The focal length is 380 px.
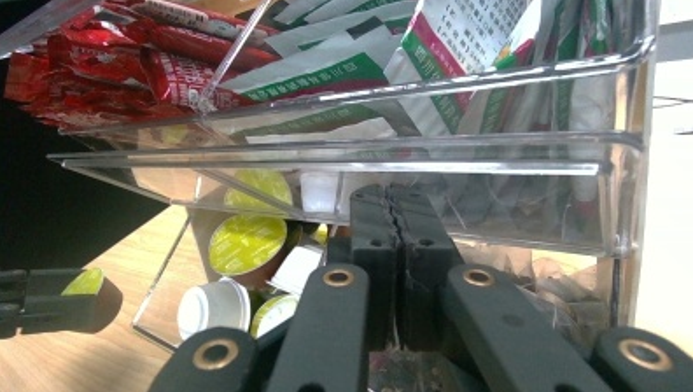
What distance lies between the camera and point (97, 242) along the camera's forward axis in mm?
641

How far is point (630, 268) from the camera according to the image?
97 millimetres

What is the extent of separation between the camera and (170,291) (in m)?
0.261

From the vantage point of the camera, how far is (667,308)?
227 mm

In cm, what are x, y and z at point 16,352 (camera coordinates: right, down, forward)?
(-35.4, 16.8, 41.1)

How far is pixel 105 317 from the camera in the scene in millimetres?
282

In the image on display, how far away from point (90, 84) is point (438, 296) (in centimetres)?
18.5

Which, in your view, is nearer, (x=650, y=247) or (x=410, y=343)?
(x=410, y=343)

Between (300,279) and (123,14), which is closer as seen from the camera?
(123,14)

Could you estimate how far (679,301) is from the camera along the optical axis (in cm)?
22.9

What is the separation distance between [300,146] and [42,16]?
10.4 centimetres

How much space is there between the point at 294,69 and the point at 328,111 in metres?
0.025

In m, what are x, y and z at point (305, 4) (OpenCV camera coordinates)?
(-0.018, -0.083, 0.164)

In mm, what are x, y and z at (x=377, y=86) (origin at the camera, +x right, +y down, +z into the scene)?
(10, -36, 126)

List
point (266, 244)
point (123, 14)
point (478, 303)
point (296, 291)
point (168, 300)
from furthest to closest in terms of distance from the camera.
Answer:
point (168, 300)
point (266, 244)
point (296, 291)
point (123, 14)
point (478, 303)

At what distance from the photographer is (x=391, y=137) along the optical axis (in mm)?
98

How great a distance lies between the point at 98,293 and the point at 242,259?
0.133m

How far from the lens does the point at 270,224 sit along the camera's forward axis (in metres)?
0.246

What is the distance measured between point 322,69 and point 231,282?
0.188m

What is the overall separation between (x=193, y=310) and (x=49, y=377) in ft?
0.750

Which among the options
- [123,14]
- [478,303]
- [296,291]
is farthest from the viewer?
[296,291]

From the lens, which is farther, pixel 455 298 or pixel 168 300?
pixel 168 300

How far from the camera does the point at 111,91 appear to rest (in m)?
0.168
